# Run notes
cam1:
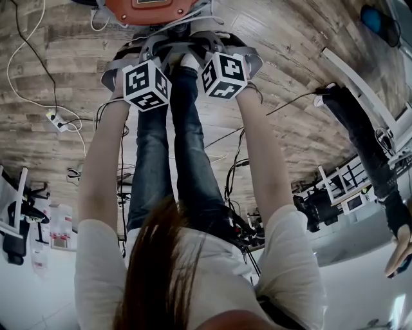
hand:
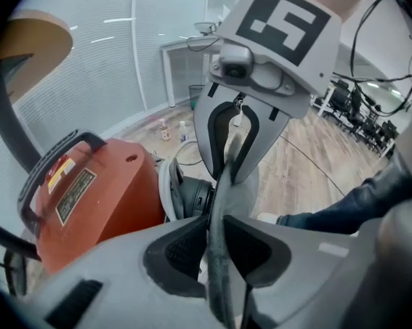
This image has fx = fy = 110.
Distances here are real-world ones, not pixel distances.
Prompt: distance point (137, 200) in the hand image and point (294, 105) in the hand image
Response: 0.16 metres.

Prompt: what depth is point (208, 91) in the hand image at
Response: 0.10 metres.

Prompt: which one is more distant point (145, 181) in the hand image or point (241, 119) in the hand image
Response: Point (241, 119) in the hand image.

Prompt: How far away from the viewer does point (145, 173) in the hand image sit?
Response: 0.10 metres.

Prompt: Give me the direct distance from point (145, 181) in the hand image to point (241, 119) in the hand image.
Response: 1.20 metres.

